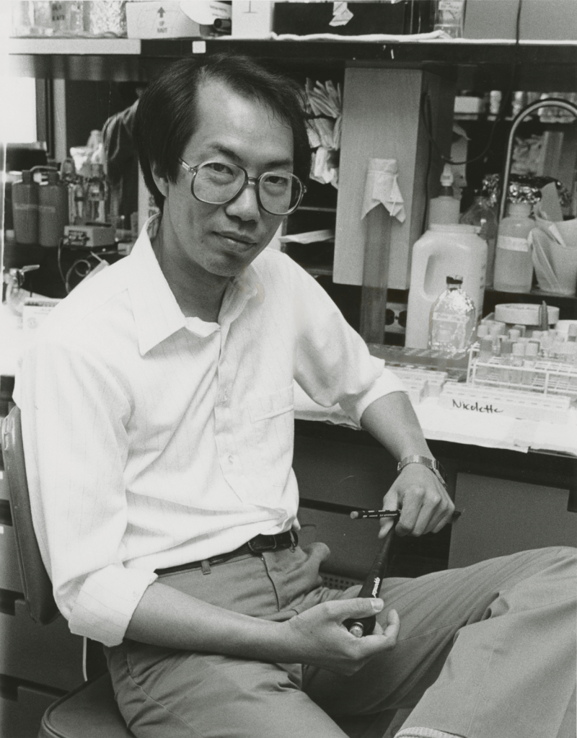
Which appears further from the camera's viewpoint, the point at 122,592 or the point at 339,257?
the point at 339,257

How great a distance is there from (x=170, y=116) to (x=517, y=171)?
1545 millimetres

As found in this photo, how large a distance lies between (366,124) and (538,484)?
1.14m

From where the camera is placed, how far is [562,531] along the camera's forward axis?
61.7 inches

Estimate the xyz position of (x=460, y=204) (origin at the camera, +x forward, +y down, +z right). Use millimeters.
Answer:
(2455, -498, 520)

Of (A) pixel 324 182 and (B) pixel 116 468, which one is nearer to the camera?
(B) pixel 116 468

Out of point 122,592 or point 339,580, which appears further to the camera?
point 339,580

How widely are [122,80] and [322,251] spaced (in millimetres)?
847

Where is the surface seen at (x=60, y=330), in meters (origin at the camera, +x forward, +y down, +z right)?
(1.18, -0.06, -0.33)

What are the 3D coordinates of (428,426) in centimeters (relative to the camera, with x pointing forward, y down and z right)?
(168, 12, 29)

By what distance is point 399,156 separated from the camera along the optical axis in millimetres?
2217

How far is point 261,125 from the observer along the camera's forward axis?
128cm

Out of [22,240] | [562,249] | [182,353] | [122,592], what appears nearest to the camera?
[122,592]

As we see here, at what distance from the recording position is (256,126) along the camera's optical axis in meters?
1.27

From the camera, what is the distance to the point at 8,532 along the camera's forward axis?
6.18 ft

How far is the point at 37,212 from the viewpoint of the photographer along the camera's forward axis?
8.66 feet

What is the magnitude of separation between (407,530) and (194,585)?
0.38 m

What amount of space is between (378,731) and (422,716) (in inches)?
12.9

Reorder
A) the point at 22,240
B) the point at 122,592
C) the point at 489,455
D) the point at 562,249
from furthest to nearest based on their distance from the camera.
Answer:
the point at 22,240, the point at 562,249, the point at 489,455, the point at 122,592

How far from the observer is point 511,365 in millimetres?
1850

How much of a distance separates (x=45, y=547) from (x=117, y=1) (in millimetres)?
1621

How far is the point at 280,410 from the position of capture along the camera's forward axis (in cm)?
146

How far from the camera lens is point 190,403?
1319 millimetres
